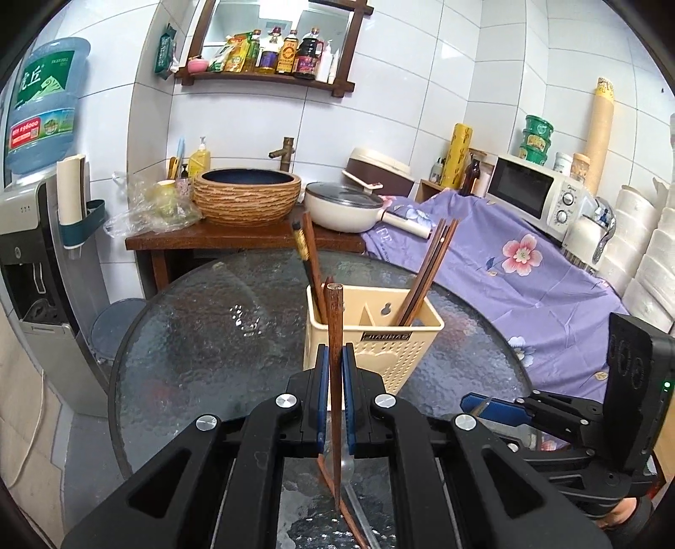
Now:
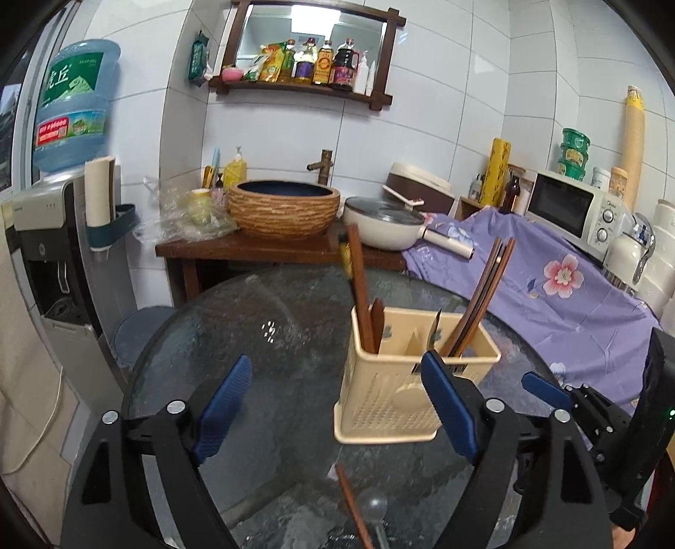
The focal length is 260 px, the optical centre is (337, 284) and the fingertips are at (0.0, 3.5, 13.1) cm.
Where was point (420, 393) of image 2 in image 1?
[371, 359]
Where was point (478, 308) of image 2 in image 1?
[423, 283]
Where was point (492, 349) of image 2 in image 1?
[437, 319]
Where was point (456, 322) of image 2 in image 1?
[404, 296]
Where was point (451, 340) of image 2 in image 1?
[400, 312]
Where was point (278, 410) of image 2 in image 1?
[249, 385]
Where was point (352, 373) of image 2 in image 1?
[310, 343]
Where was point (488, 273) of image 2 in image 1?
[433, 251]
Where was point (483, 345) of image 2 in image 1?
[429, 316]
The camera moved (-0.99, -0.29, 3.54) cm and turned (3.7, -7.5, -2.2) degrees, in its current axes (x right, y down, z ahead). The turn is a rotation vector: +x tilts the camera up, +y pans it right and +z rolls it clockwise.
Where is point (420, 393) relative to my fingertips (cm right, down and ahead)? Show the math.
In image 1: (371, 359)
Lens distortion: too large to triangulate
Depth: about 22.0 cm
Right of the camera: about 7.9 cm
Down from the camera: about 10.3 cm
Offset = (right, down, depth) - fingertips = (7.9, 10.3, 22.0) - (0.0, 3.5, 13.1) = (7.9, 6.8, 8.9) cm
Is that point where the fingertips would close? no
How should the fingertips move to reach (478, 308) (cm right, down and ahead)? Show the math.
In image 1: (423, 283)
Lens distortion: too large to triangulate
Depth: about 25.3 cm
Right of the camera: about 15.4 cm
Down from the camera: about 2.6 cm
Offset = (right, down, depth) - fingertips = (15.4, 2.6, 25.3) - (0.0, 3.5, 13.1) = (15.4, -0.9, 12.2) cm
Is that point where the fingertips would close? no
